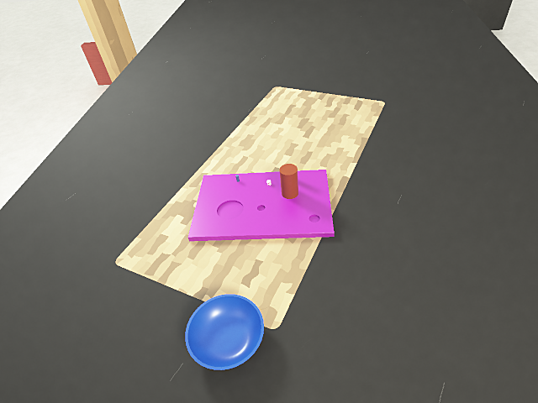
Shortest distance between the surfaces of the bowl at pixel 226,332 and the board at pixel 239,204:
106 millimeters
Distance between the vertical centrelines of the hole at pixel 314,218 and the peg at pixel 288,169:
67 millimeters
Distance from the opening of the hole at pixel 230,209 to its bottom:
4 millimeters
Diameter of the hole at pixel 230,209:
42 millimeters
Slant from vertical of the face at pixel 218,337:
90°
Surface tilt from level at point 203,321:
47°
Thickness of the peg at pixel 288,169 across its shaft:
27 millimeters
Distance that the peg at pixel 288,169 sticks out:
50 millimeters
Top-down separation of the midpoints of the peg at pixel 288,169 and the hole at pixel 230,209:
99 millimeters
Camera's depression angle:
44°
